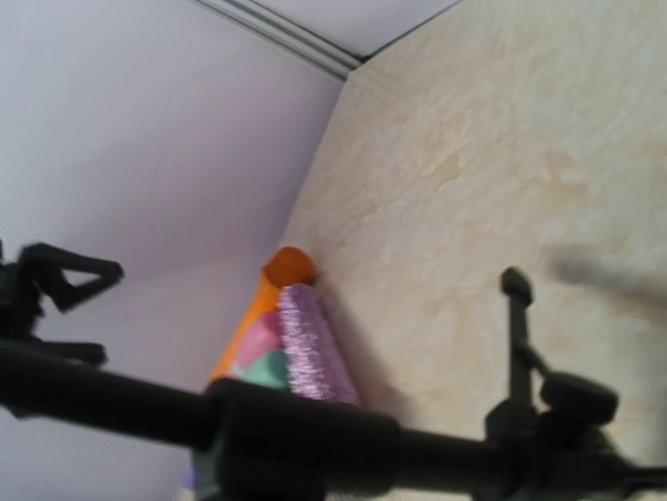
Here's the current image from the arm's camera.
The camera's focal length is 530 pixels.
The distance between the lens and the spot at (x=176, y=61) is 673 millimeters.
The distance between the lens and the pole at (x=126, y=401) is 87 millimeters.
The distance between the lens and the spot at (x=359, y=320) is 411 millimeters.
The distance between the lens and the spot at (x=288, y=223) is 680 millimeters.
The distance between the lens and the spot at (x=128, y=272) is 649 millimeters.
